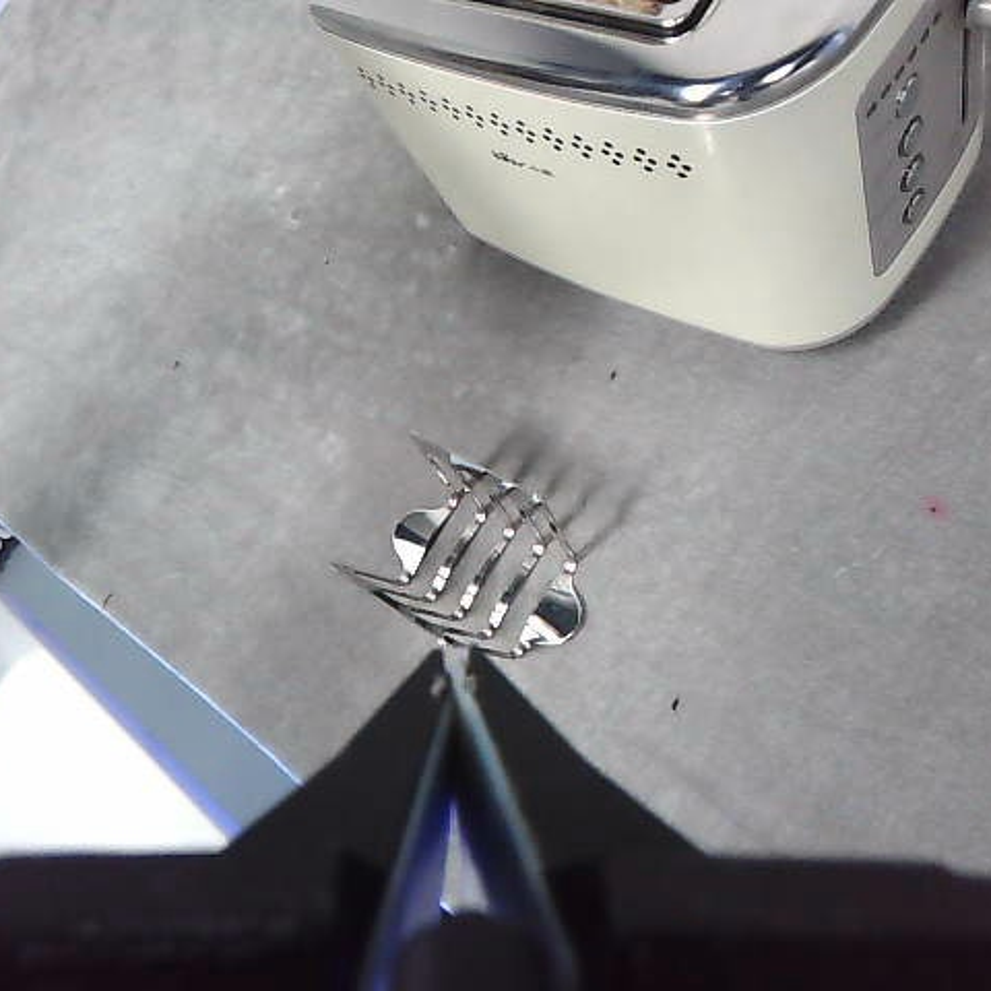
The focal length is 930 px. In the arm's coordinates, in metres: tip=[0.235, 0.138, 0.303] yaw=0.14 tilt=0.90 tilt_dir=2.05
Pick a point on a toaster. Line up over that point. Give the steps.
Toaster: pixel (736, 166)
Going straight down, the gripper lands at: (738, 877)
Offset right in the picture ≈ 0.044 m
Offset up in the picture ≈ 0.203 m
Picture right, in the arm's axes = (cos(yaw), sin(yaw)) = (cos(0.14), sin(0.14)) = (0.990, 0.140)
Picture up, in the arm's axes = (-sin(yaw), cos(yaw)) = (-0.140, 0.990)
Move = offset right × picture right + offset up × picture up = 0.044 × (0.990, 0.140) + 0.203 × (-0.140, 0.990) = (0.015, 0.207) m
Goal = tip + move = (0.235, 0.138) + (0.015, 0.207) = (0.250, 0.345) m
Distance to move = √(0.015² + 0.207²) = 0.208 m
Lined up already (within 0.02 m)? 0.208 ≥ 0.02, so no
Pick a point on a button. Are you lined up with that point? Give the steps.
Button: pixel (915, 124)
Going straight down, the gripper lands at: (738, 877)
Offset right in the picture ≈ 0.104 m
Offset up in the picture ≈ 0.233 m
Picture right, in the arm's axes = (cos(yaw), sin(yaw)) = (cos(0.14), sin(0.14)) = (0.990, 0.140)
Picture up, in the arm's axes = (-sin(yaw), cos(yaw)) = (-0.140, 0.990)
Move = offset right × picture right + offset up × picture up = 0.104 × (0.990, 0.140) + 0.233 × (-0.140, 0.990) = (0.070, 0.245) m
Goal = tip + move = (0.235, 0.138) + (0.070, 0.245) = (0.305, 0.383) m
Distance to move = √(0.070² + 0.245²) = 0.255 m
Lined up (within 0.02 m)? 0.255 ≥ 0.02, so no
